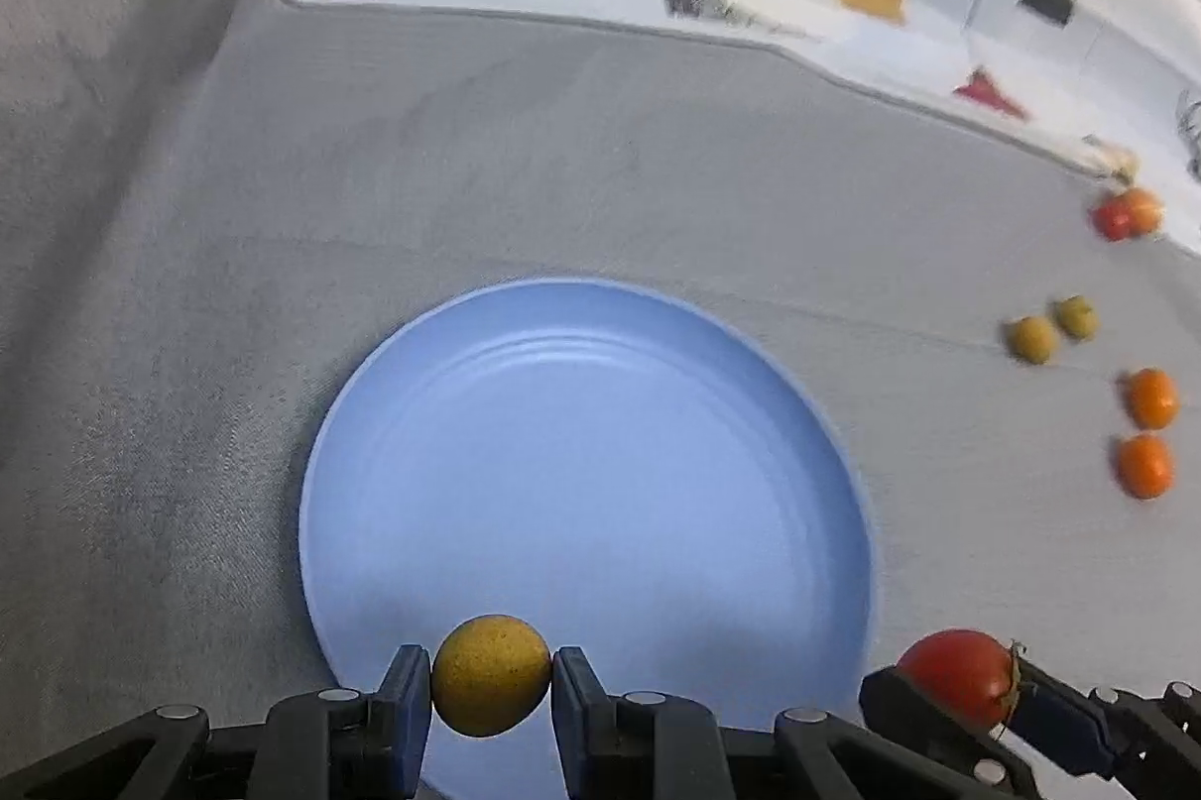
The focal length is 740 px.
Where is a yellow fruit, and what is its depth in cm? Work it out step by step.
Location: (491, 670)
Endpoints: (490, 616), (490, 735)
Span in pixels = 735 - 616 = 119 px
Actual span: about 2.3 cm
Distance from the camera = focal length * actual span / span in pixels = 740 * 2.3 / 119 = 14.3 cm
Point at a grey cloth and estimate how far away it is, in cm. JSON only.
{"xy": [22, 428], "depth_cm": 21.3}
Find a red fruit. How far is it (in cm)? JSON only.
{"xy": [964, 670], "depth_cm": 14.5}
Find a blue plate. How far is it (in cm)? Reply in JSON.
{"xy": [584, 460], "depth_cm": 25.6}
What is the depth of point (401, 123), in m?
0.325
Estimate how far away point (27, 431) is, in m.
0.215
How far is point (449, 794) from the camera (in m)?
0.187
